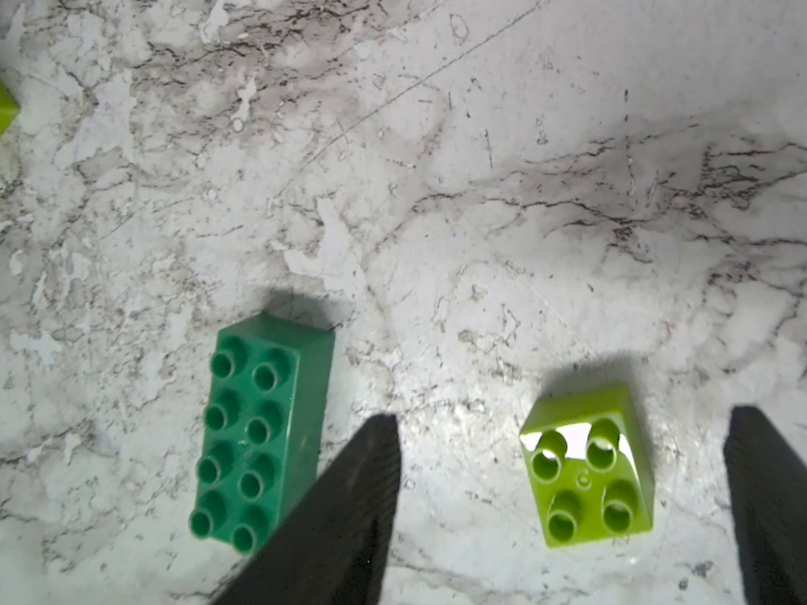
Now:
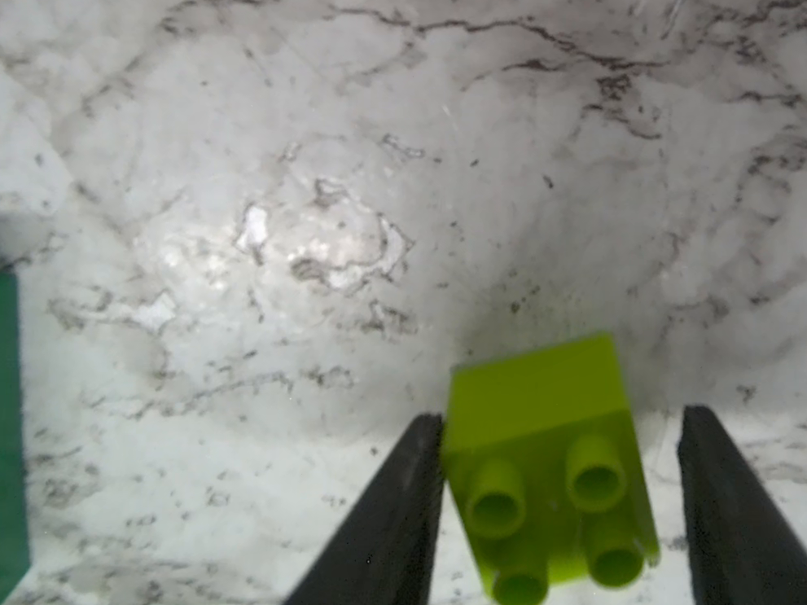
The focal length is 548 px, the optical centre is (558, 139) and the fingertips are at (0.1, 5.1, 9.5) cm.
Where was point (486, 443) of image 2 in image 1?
[541, 430]
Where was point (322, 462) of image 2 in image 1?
[466, 464]
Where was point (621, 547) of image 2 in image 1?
[618, 507]
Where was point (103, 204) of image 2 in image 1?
[376, 296]
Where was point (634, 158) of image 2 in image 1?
[638, 274]
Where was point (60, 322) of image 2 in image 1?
[349, 360]
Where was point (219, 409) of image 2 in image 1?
[415, 421]
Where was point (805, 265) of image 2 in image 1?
[756, 347]
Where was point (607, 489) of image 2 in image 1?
[606, 461]
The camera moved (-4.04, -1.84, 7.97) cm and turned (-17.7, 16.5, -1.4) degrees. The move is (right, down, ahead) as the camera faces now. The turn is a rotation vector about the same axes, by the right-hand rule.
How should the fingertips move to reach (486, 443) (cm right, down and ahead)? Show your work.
Match in image 1: (541, 430)
Lens distortion: small
With the camera's turn undone = (541, 430) rotated by (17.7, -16.5, 1.4) degrees = (382, 244)
Disparity in y = 244 - 443 = -199 px
Pixels from centre = 244 - 139 = 105 px
Depth = (focal length * move down - pixels from centre * move ahead) / disparity = (548 * (-1.84) - 105 * 7.97) / (-199) = (-1008.32 - 836.85) / (-199) = -1845.17 / (-199) = 9.3 cm
Right of the camera: about -1.2 cm
Down from the camera: about 4.8 cm
Offset = (right, down, depth) - fingertips = (-1.2, 4.8, 9.3) - (0.1, 5.1, 9.5) = (-1.3, -0.3, -0.2) cm
Between the fingers? yes
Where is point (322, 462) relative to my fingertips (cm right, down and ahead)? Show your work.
Match in image 1: (466, 464)
Lens distortion: small
With the camera's turn undone = (466, 464) rotated by (17.7, -16.5, 1.4) degrees = (307, 279)
Disparity in y = 279 - 462 = -183 px
Pixels from centre = 279 - 139 = 140 px
Depth = (focal length * move down - pixels from centre * move ahead) / disparity = (548 * (-1.84) - 140 * 7.97) / (-183) = (-1008.32 - 1115.8) / (-183) = -2124.12 / (-183) = 11.6 cm
Right of the camera: about -5.0 cm
Down from the camera: about 6.4 cm
Offset = (right, down, depth) - fingertips = (-5.0, 6.4, 11.6) - (0.1, 5.1, 9.5) = (-5.1, 1.3, 2.1) cm
Between the fingers? no
